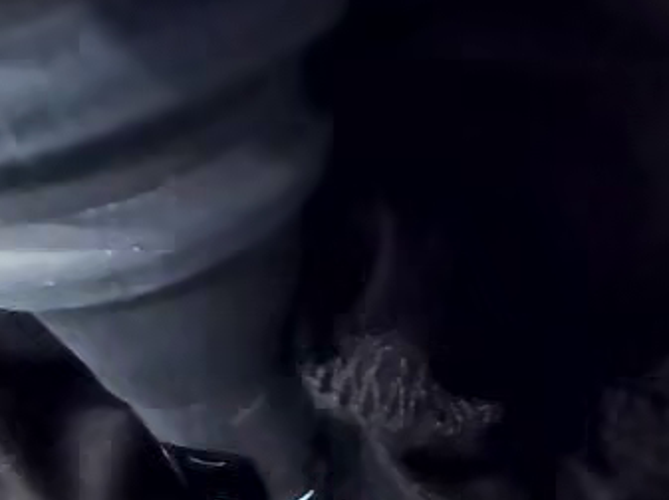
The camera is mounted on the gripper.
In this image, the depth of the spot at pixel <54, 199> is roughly 0.053 m.
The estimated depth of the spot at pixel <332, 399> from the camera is 0.070 m.
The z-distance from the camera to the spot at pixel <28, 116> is 0.047 m.
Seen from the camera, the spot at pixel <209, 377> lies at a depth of 0.065 m.
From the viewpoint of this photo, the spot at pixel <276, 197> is 0.055 m away.
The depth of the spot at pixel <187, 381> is 0.064 m.
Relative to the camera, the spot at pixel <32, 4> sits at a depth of 0.044 m.
